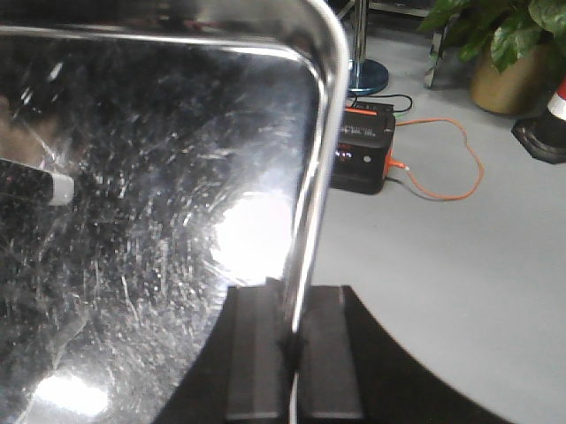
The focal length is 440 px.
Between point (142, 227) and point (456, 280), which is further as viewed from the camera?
point (456, 280)

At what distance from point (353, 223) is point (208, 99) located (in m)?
1.439

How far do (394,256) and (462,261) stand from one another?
0.738ft

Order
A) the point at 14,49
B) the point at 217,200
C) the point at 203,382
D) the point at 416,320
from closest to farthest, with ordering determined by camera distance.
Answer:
the point at 203,382, the point at 217,200, the point at 14,49, the point at 416,320

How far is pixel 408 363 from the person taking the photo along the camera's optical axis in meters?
0.086

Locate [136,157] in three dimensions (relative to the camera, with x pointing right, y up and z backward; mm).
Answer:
(-65, 18, -197)

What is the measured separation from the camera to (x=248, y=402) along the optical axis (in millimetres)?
83

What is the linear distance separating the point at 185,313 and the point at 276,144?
0.076 m

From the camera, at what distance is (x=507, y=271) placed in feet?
4.307

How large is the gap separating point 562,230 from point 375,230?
0.586m

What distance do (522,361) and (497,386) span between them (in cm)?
8.6

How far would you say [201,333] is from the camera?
0.553 ft

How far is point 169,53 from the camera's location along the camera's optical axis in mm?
221

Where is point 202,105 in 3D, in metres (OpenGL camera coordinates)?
(-0.037, 0.043, -0.205)

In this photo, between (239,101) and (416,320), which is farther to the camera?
(416,320)

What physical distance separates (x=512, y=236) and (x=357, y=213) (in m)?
0.535

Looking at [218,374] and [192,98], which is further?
[192,98]

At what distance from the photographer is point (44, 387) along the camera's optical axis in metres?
0.178

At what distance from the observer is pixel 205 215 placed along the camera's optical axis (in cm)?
17.1

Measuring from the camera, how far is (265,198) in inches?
6.51

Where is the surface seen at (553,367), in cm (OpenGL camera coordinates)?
(66.0, -41.5, -106.8)

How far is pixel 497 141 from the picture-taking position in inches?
71.23

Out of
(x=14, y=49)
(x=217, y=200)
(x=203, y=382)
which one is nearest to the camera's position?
(x=203, y=382)
